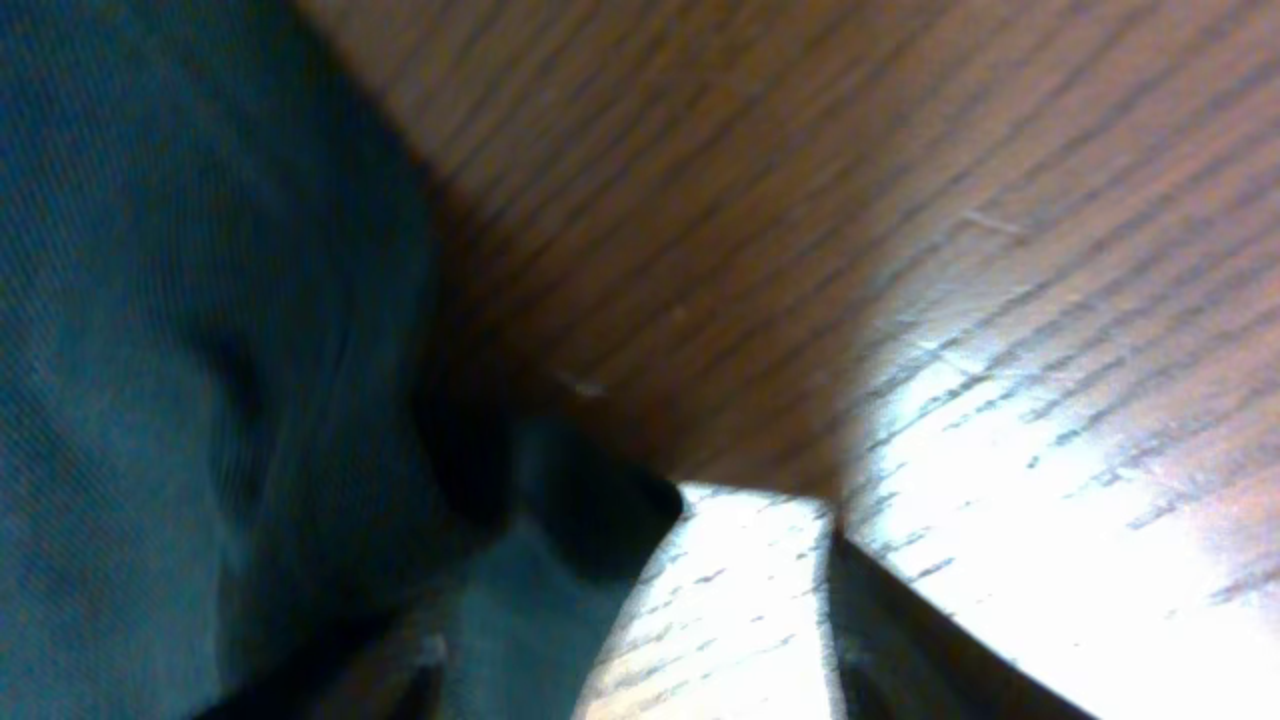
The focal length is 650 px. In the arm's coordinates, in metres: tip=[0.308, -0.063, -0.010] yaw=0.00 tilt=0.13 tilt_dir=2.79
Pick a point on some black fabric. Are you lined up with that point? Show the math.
Black fabric: pixel (233, 513)
Where the gripper would land: (632, 595)
Error right in the image ≈ -0.056 m
Error up in the image ≈ 0.014 m
Image right, in the arm's axes = (cos(yaw), sin(yaw)) = (cos(0.00), sin(0.00)) = (1.000, 0.000)
Image up, in the arm's axes = (-sin(yaw), cos(yaw)) = (0.000, 1.000)
Move = error right * image right + error up * image up = -0.056 * (1.000, 0.000) + 0.014 * (0.000, 1.000) = (-0.056, 0.014) m
Target = tip + move = (0.308, -0.063) + (-0.056, 0.014) = (0.252, -0.049) m
Distance to move = sqrt((-0.056)^2 + 0.014^2) = 0.058 m
Lined up (within 0.02 m)? 0.058 >= 0.02, so no
